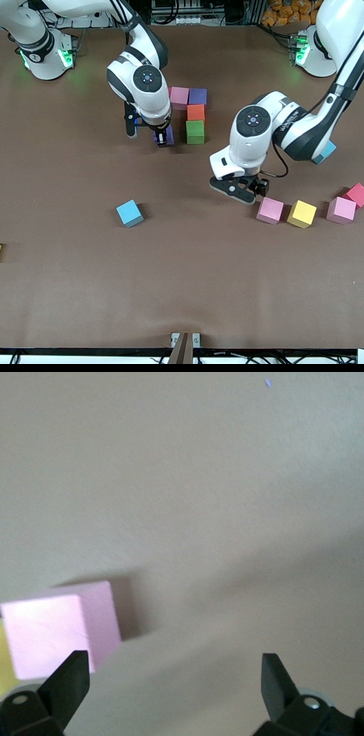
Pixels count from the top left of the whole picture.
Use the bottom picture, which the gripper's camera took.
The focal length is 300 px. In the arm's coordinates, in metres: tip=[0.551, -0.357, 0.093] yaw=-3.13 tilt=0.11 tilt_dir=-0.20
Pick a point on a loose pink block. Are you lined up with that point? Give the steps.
Loose pink block: pixel (61, 627)
Going straight down, the gripper lands at: (194, 619)
Offset right in the picture ~ -0.092 m
Offset up in the picture ~ 0.009 m, ignoring height (the point only appears below the landing spot because of the viewpoint)
Picture right, in the arm's axes = (cos(yaw), sin(yaw)) = (cos(-3.13), sin(-3.13)) = (-1.000, -0.012)
Picture up, in the arm's axes = (-sin(yaw), cos(yaw)) = (0.012, -1.000)
Move = offset right * picture right + offset up * picture up = -0.092 * (-1.000, -0.012) + 0.009 * (0.012, -1.000) = (0.092, -0.008) m
Goal = tip + move = (0.551, -0.357) + (0.092, -0.008) = (0.643, -0.365) m
Distance to move = sqrt(0.092**2 + (-0.008)**2) = 0.092 m
Lined up (within 0.02 m)? 0.092 >= 0.02, so no
